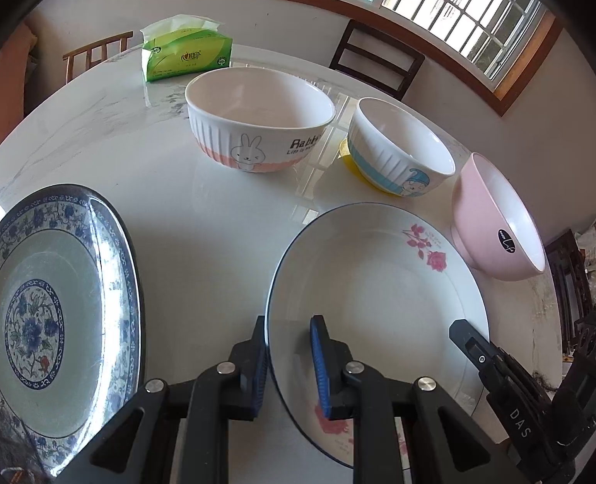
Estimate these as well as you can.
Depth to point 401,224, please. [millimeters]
166

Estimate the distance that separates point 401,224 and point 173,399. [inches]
7

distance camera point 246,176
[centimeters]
18

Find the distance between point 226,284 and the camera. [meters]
0.14

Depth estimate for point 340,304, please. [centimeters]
14

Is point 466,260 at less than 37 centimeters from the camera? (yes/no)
Yes.

